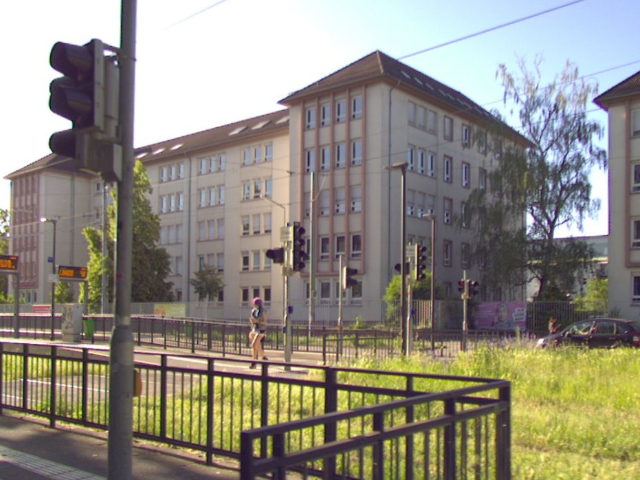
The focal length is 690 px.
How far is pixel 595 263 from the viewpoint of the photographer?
47.6 m

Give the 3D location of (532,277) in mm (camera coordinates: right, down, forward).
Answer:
(14175, 2468, 46316)

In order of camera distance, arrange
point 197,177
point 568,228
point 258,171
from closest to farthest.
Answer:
point 568,228, point 258,171, point 197,177

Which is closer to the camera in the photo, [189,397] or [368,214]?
[189,397]

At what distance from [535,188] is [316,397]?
110 ft

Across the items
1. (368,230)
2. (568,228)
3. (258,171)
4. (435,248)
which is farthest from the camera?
(258,171)

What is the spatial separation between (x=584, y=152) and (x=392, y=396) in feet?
138

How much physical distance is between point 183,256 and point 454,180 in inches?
1137

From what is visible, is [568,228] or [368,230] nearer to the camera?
[568,228]

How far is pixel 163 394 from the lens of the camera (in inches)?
436

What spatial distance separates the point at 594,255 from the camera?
44188 mm

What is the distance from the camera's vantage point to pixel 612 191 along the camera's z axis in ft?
139

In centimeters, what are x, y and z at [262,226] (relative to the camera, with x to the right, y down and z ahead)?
(-533, -115, 6311)

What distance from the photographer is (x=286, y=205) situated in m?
61.2

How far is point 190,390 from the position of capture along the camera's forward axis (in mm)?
10944

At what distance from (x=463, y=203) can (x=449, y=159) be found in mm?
9118

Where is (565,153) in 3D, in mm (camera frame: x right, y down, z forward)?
(16847, -5693, 48393)

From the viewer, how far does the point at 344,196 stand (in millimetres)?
49887

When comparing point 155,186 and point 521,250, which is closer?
point 521,250

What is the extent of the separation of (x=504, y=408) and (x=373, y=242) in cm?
3867

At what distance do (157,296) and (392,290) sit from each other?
2715 centimetres

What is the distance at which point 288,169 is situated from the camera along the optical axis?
175 ft

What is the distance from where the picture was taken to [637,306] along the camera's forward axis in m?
40.9
